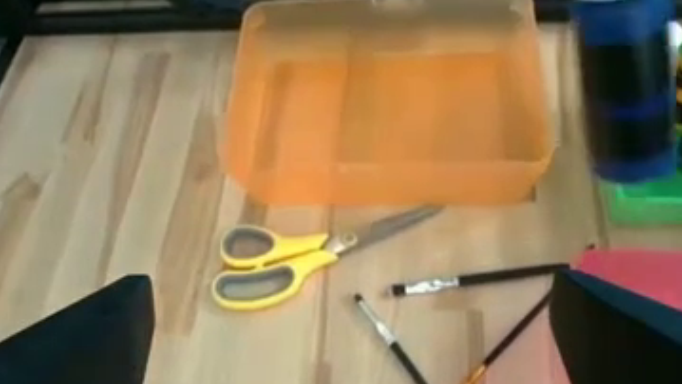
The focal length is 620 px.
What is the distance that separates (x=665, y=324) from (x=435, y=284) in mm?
394

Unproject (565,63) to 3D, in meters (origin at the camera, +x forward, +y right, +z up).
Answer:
(0.584, 0.205, 0.118)

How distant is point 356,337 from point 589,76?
0.910ft

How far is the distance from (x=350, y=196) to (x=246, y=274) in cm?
10.5

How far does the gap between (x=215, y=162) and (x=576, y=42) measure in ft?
1.239

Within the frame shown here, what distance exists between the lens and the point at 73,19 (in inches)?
26.38

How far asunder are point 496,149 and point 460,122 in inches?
1.62

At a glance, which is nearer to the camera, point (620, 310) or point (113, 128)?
point (620, 310)

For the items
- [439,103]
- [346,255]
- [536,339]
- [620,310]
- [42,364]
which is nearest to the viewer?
[42,364]

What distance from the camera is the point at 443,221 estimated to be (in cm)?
50.8

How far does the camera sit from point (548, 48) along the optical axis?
59.5 cm

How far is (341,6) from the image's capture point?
22.40 inches

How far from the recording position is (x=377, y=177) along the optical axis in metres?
0.481

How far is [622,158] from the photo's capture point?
0.257 metres

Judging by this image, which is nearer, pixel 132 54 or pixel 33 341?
pixel 33 341

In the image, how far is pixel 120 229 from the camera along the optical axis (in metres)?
0.532

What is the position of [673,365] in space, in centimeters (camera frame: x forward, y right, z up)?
(7.9, 4.2, -2.2)

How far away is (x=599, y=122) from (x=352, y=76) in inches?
14.46

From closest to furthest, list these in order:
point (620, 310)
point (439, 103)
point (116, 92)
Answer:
point (620, 310) → point (439, 103) → point (116, 92)

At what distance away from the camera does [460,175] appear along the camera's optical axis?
1.558 feet

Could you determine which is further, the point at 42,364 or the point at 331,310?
the point at 331,310

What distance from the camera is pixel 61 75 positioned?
2.110ft

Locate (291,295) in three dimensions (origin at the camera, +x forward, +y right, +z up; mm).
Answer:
(483, -39, -81)
